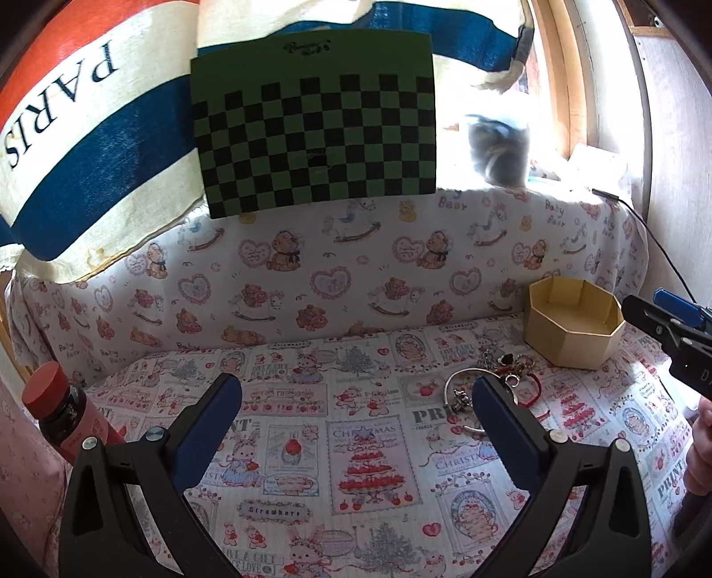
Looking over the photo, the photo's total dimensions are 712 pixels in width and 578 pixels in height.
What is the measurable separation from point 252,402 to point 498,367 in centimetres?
21.5

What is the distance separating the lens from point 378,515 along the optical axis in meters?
0.121

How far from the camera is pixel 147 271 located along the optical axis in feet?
0.700

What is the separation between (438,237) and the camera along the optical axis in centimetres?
23.0

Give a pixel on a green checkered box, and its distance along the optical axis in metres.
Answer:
[316, 134], 0.158 metres

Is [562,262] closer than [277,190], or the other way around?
[277,190]

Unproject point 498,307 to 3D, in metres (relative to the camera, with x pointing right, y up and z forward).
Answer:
(0.164, -0.013, 0.280)

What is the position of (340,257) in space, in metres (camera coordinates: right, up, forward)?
(-0.012, 0.034, 0.233)

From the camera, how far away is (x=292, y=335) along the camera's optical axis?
268mm

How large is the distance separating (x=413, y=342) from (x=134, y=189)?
0.913 ft

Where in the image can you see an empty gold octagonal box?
[574,327]

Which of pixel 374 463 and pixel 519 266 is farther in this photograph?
pixel 519 266

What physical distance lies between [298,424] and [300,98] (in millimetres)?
228

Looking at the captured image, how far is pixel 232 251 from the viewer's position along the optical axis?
0.215m

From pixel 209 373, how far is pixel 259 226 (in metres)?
0.148

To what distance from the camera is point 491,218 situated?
0.745ft

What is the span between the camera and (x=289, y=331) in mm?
264

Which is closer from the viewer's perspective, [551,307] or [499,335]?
[499,335]

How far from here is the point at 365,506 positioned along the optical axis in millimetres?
127

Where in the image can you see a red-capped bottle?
(62, 414)
